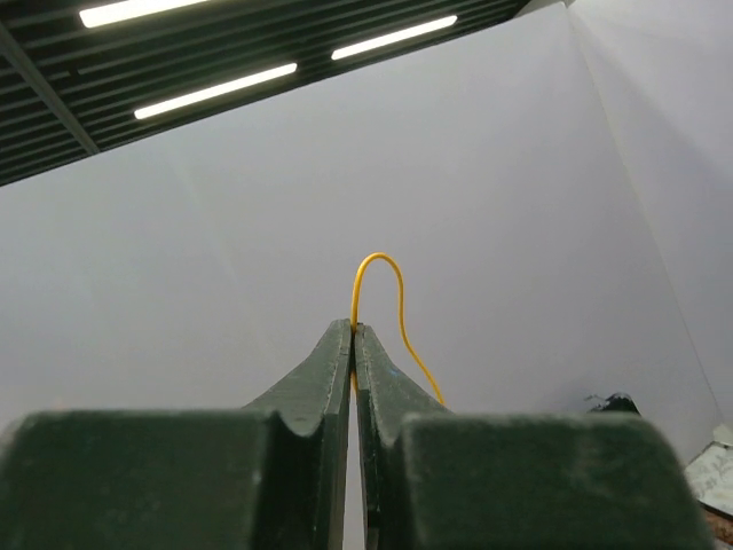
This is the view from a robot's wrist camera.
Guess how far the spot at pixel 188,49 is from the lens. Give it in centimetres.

248.4 centimeters

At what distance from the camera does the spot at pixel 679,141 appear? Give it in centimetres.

79.2 centimeters

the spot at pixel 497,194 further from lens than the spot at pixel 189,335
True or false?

true

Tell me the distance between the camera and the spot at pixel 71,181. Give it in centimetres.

62.0 centimeters

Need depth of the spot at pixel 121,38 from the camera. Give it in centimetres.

208.8 centimeters

